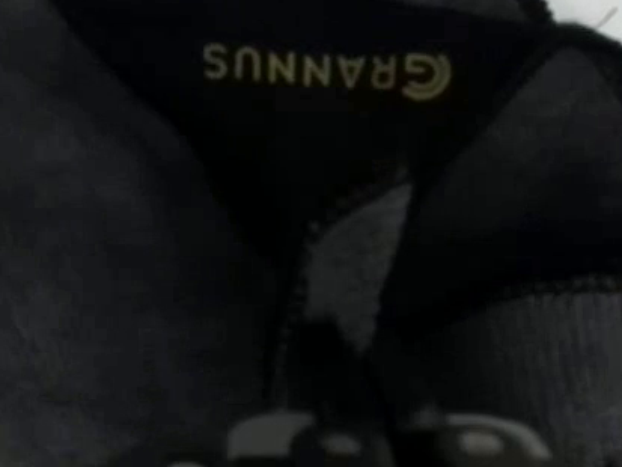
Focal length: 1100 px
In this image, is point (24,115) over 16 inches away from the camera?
no
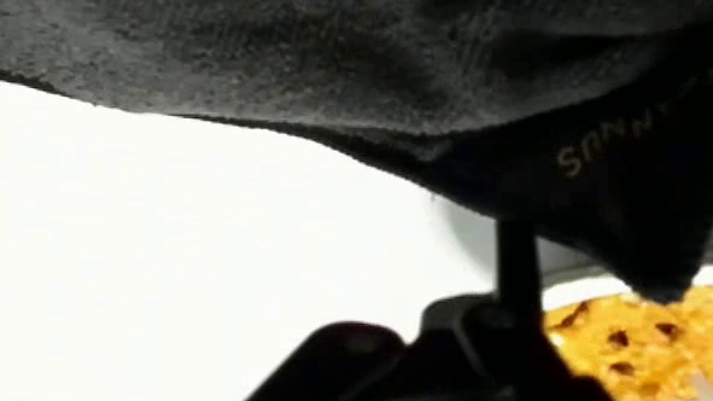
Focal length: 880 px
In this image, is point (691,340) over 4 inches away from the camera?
yes
